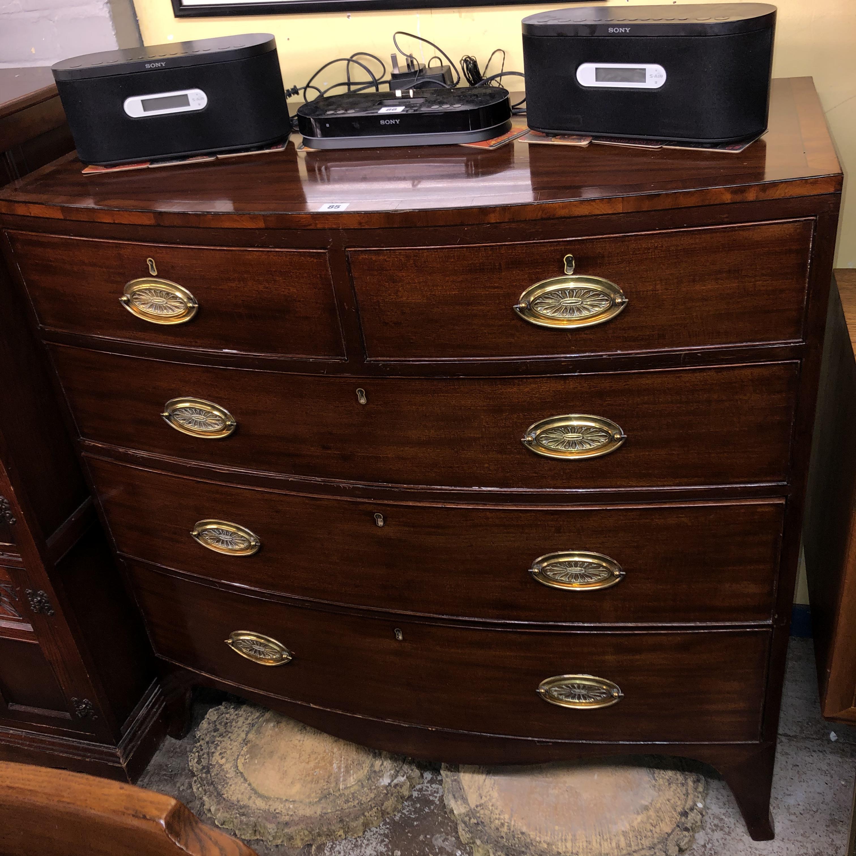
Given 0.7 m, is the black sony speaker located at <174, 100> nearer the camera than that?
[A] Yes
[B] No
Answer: B
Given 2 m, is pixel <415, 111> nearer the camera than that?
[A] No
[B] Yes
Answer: B
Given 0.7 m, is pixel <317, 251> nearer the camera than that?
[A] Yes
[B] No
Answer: B
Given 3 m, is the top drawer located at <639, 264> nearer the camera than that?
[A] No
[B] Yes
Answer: B
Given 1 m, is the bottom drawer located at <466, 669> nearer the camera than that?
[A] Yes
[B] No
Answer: B
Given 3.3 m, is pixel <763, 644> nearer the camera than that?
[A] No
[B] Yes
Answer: B
